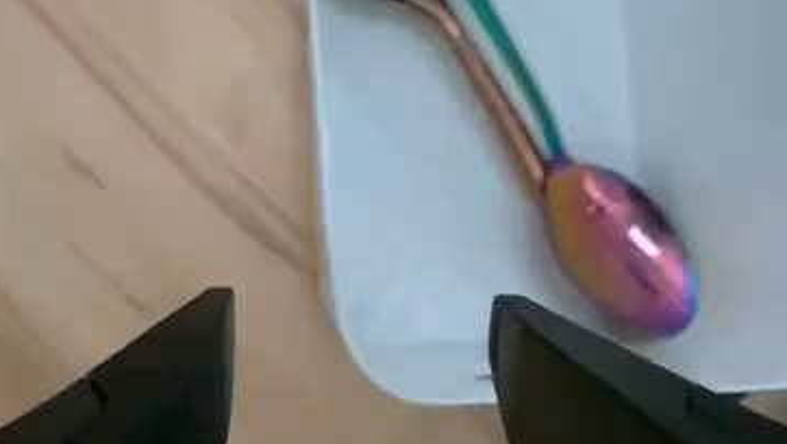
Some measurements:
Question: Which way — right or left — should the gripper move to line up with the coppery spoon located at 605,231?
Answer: right

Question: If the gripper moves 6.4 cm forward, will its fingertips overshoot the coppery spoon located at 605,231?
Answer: No.

